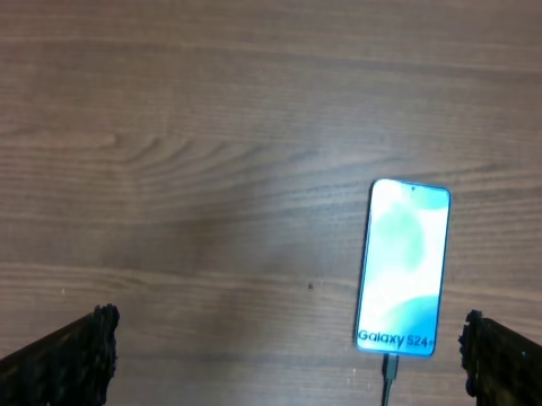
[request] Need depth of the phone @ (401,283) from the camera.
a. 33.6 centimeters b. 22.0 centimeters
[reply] a
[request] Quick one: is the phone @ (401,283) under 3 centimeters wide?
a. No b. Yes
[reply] a
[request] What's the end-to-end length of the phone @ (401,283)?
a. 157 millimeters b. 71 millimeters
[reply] a
